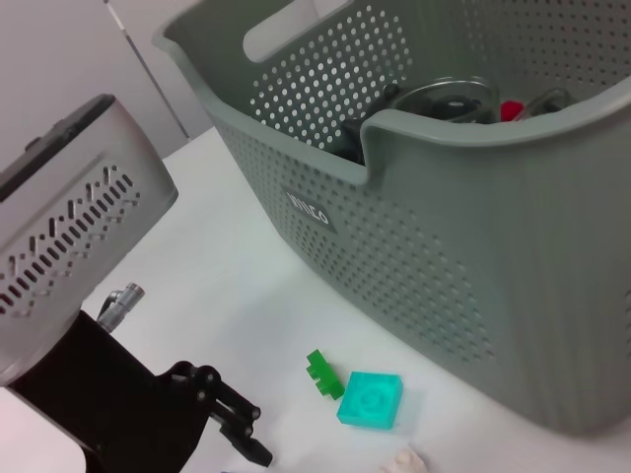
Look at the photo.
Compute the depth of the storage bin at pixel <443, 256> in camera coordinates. 10.2 inches
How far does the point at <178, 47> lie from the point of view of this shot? 15.1 inches
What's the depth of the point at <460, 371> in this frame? 13.2 inches
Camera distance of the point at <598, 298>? 9.0 inches
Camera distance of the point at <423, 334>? 13.3 inches
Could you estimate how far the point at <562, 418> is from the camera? 11.4 inches
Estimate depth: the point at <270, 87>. 19.7 inches
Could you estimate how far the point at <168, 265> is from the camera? 22.1 inches
